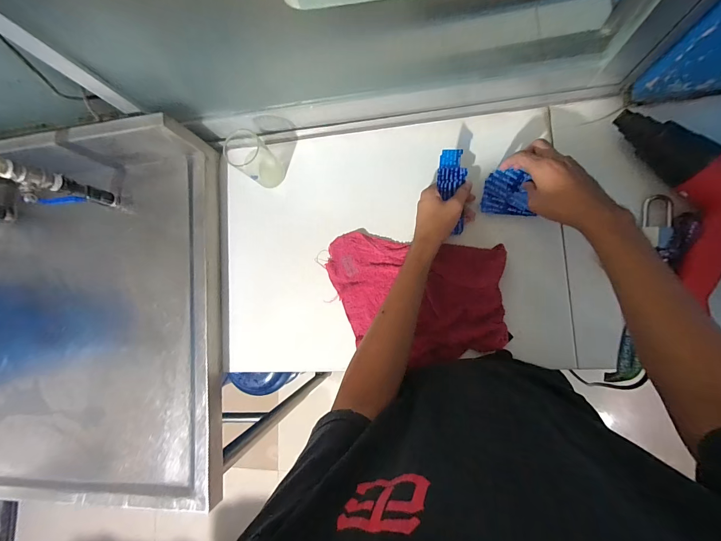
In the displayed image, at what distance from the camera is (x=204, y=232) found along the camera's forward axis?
0.55m

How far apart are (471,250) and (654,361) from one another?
0.25m

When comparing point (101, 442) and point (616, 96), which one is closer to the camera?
point (616, 96)

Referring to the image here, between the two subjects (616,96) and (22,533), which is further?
(22,533)

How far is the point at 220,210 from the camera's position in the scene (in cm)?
58.9

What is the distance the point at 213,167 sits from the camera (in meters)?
0.57

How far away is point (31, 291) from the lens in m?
0.62

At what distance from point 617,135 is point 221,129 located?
2.074 ft

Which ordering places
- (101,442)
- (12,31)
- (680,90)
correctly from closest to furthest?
(12,31), (680,90), (101,442)

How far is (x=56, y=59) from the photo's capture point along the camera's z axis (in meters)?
0.39

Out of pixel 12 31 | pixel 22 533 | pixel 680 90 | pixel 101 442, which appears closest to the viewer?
pixel 12 31

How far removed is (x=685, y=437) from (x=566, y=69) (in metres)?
0.47

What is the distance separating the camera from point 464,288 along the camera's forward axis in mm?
498

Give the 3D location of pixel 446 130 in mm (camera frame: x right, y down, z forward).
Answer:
(148, -241, 541)

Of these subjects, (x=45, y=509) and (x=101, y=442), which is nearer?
(x=101, y=442)

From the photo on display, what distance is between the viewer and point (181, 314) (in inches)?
21.66

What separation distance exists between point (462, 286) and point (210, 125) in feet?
1.64

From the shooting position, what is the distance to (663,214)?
17.89 inches

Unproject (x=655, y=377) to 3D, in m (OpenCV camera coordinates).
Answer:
(0.292, 0.106, 0.312)

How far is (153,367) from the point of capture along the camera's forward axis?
554 millimetres

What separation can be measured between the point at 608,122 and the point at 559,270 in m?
0.23

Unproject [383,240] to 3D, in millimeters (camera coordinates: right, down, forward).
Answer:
(39, -51, 531)

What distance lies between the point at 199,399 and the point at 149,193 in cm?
38.8
